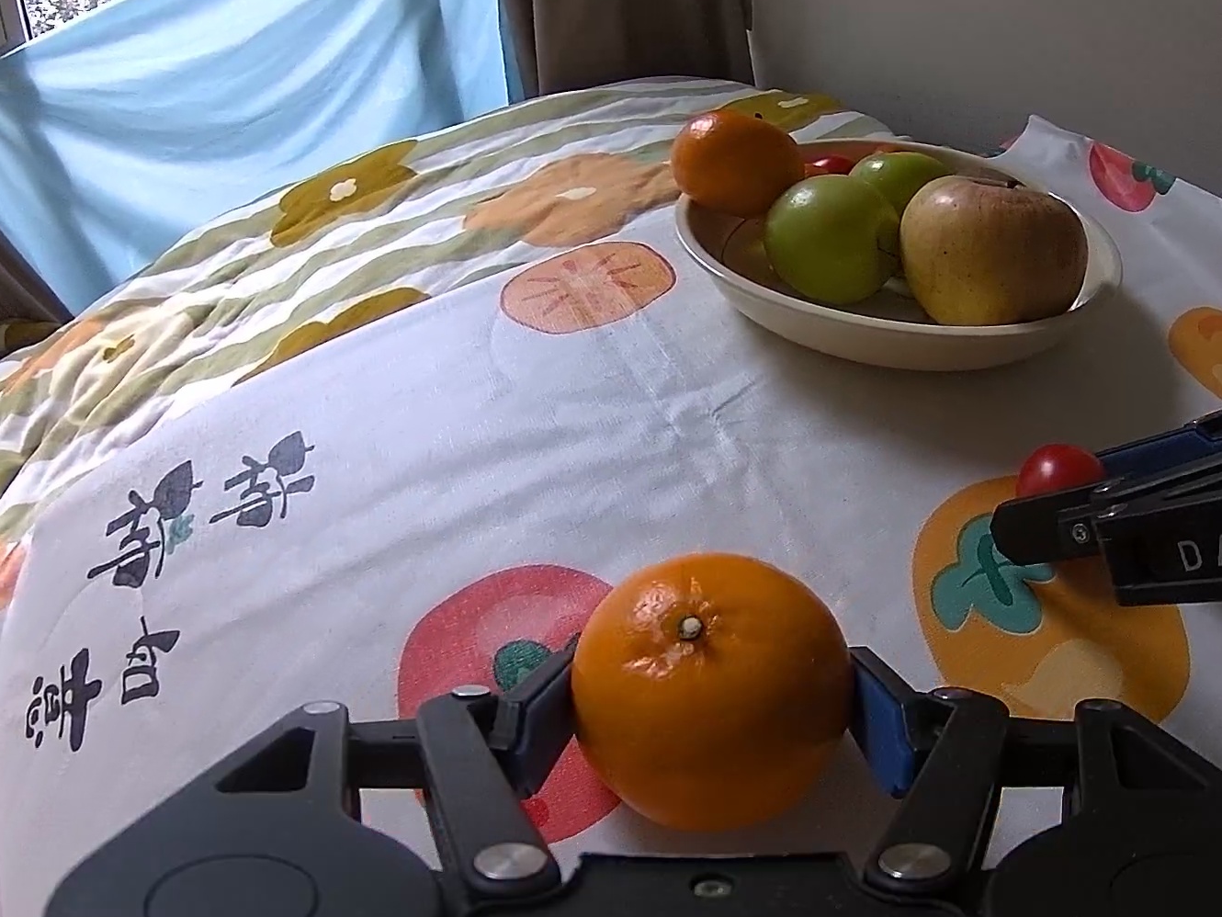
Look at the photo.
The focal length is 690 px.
Planning a pinch grasp on the orange at [711, 674]: how wide is it?
A) 20 centimetres
B) 10 centimetres
C) 5 centimetres
C
Let me know the depth of the bowl.
A) 22 centimetres
B) 73 centimetres
C) 40 centimetres
D) 12 centimetres
A
